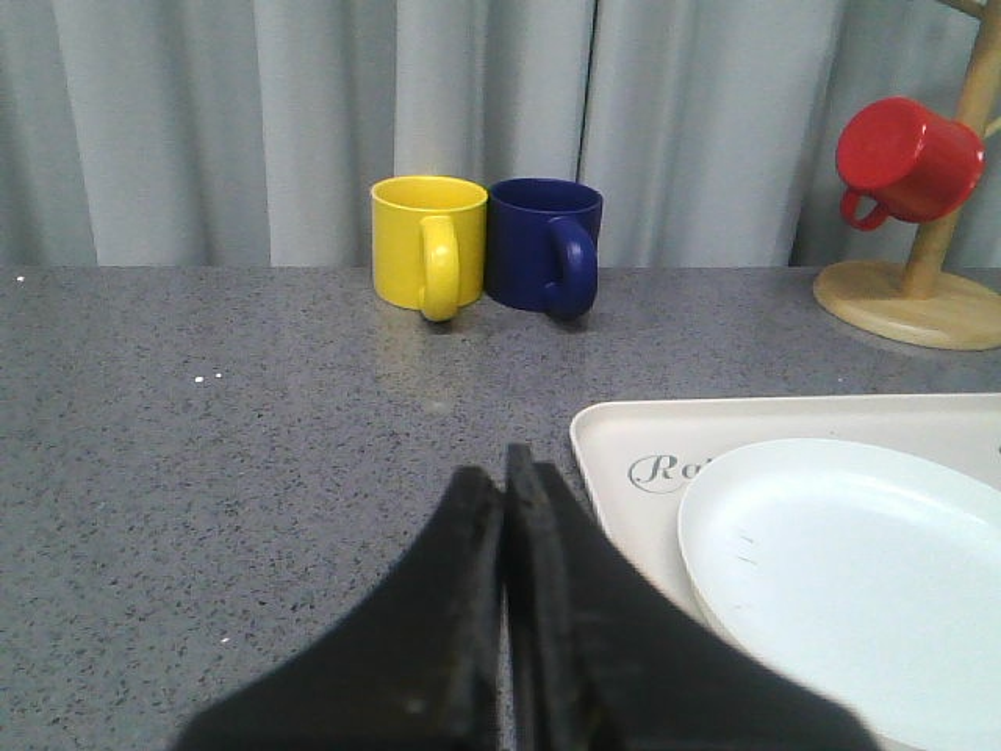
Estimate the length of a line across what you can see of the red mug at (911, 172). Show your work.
Actual size: about 8.4 cm
Edge pixels: (906, 99), (915, 221)
Size in pixels = sqrt((915 - 906)^2 + (221 - 99)^2) = 122 px
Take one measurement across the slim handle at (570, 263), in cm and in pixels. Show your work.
Actual size: about 7.1 cm
Edge pixels: (570, 219), (570, 318)
Size in pixels = 318 - 219 = 99 px
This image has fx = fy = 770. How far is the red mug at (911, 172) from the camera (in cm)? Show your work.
Distance from the camera = focal length * actual size / size in pixels = 770 * 8.4 / 122 = 53.0 cm
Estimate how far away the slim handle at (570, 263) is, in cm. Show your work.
Distance from the camera = focal length * actual size / size in pixels = 770 * 7.1 / 99 = 55.2 cm
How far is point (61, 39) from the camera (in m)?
0.539
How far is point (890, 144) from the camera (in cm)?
51.4
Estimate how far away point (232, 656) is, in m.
0.300
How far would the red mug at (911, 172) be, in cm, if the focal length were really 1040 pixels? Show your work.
Distance from the camera = focal length * actual size / size in pixels = 1040 * 8.4 / 122 = 71.6 cm
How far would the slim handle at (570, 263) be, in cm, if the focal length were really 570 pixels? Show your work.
Distance from the camera = focal length * actual size / size in pixels = 570 * 7.1 / 99 = 40.9 cm
